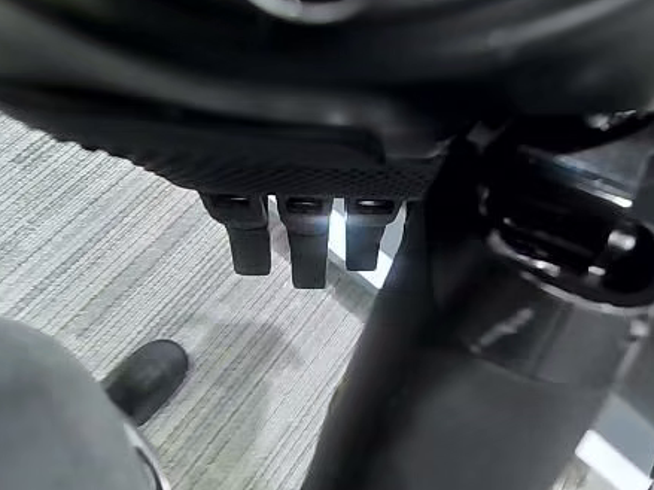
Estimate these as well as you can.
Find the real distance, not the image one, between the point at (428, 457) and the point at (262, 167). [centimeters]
approximately 5.6 cm
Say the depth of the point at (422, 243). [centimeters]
approximately 7.1 cm
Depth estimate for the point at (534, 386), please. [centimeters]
approximately 6.3 cm
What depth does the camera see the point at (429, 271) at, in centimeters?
approximately 6.9 cm
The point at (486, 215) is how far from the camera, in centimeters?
approximately 6.4 cm
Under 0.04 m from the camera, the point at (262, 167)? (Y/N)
N
